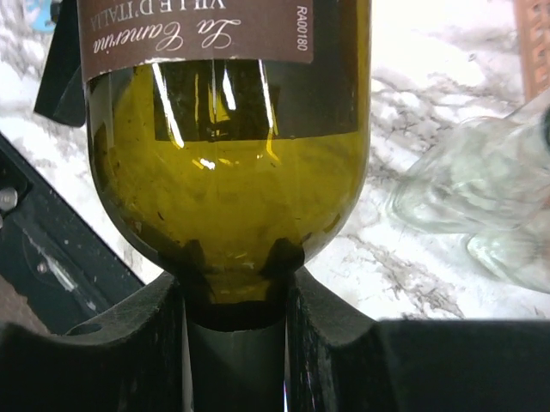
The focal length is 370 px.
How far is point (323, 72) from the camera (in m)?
0.086
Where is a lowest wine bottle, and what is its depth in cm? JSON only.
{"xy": [229, 79], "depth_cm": 8.0}
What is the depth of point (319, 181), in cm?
9.2
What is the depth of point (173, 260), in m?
0.098
